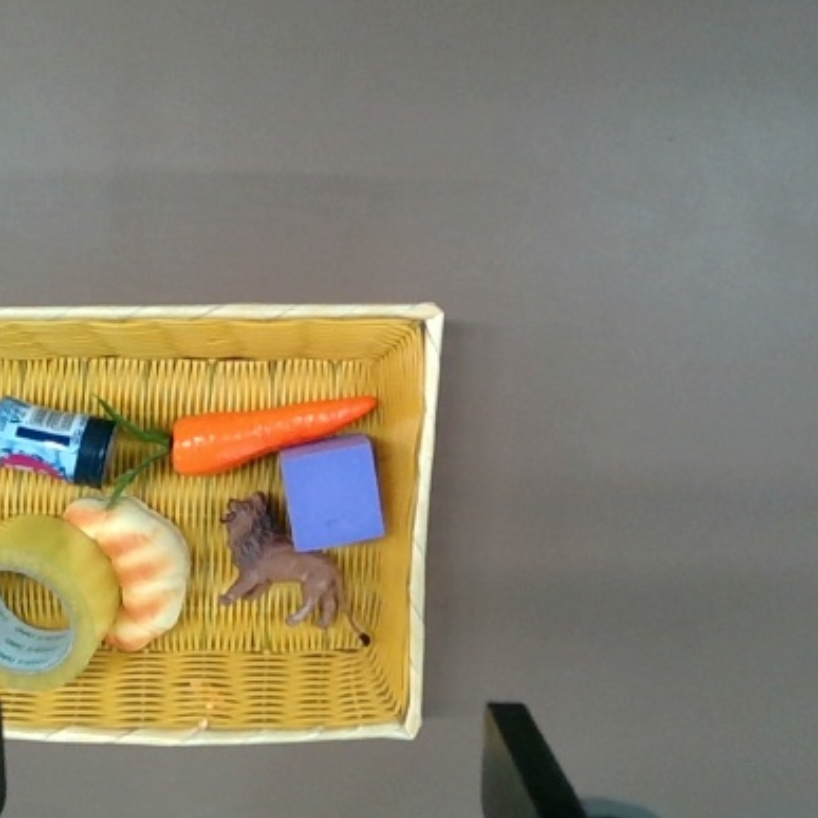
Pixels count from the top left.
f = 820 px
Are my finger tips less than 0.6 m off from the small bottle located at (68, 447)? yes
